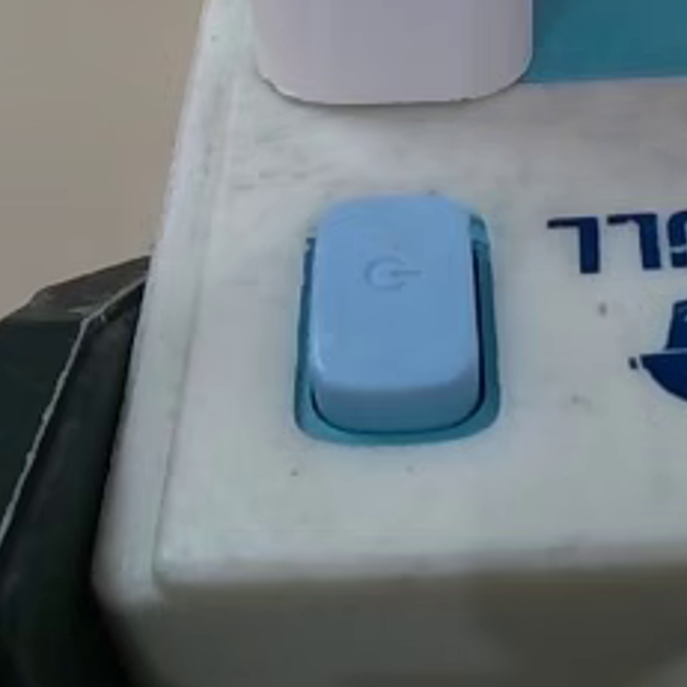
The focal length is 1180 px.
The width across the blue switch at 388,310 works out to 1.2cm.
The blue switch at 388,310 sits 7.4cm from the camera.
